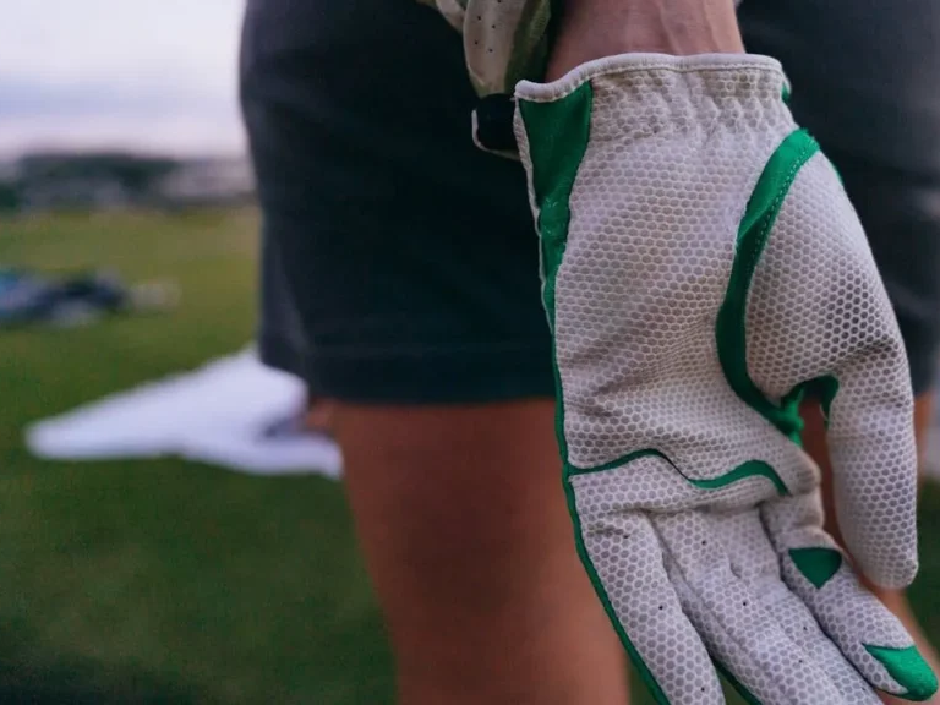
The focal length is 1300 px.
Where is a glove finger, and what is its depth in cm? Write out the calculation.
Pixel: (839, 359)
Opposite edges: (793, 148), (895, 585)
Apparent span = sqrt((895 - 793)^2 + (585 - 148)^2) = 449 px
Actual span: about 14.9 cm
Distance = focal length * actual span / apparent span = 1300 * 14.9 / 449 = 43.1 cm
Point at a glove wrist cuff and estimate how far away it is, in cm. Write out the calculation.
Pixel: (666, 65)
Opposite edges: (518, 83), (781, 70)
Apparent span = sqrt((781 - 518)^2 + (83 - 70)^2) = 263 px
Actual span: about 8.2 cm
Distance = focal length * actual span / apparent span = 1300 * 8.2 / 263 = 40.5 cm
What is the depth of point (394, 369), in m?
0.497
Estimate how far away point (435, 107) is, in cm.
47.7
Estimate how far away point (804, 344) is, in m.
0.426
